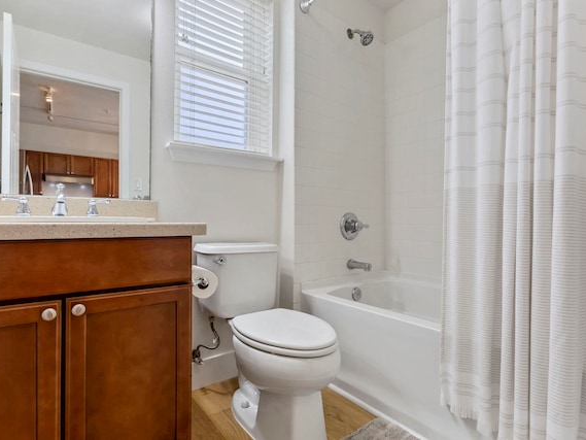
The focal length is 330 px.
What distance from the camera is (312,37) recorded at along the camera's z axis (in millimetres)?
2021

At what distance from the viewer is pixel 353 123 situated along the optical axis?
224 centimetres

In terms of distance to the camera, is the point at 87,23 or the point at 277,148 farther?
the point at 277,148

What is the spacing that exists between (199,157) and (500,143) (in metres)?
1.33

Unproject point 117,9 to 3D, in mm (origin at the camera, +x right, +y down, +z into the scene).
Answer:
(-818, -981, 1531)

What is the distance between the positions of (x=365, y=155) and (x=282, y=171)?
65cm

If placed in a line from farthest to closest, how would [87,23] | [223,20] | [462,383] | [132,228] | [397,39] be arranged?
[397,39] > [223,20] > [87,23] > [462,383] > [132,228]

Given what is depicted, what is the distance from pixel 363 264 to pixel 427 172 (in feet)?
2.44

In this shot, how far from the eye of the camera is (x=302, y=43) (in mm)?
1972

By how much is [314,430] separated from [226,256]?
0.81 metres

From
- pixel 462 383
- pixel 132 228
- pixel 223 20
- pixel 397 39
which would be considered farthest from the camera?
pixel 397 39

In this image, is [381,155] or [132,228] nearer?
[132,228]

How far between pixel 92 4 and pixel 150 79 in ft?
1.24

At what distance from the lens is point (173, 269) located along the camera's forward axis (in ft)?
3.44

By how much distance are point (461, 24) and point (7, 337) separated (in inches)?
66.9

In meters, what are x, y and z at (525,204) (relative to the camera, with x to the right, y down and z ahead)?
(0.71, -0.05, 1.03)

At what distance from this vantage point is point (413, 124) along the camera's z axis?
7.48 feet

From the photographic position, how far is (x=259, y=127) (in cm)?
204

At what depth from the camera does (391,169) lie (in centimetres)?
242

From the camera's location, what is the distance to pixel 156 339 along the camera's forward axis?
1015mm

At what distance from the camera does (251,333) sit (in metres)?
1.27

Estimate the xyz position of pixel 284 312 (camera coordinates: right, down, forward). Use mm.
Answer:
(-39, 428, 1534)

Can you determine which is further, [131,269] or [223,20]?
[223,20]
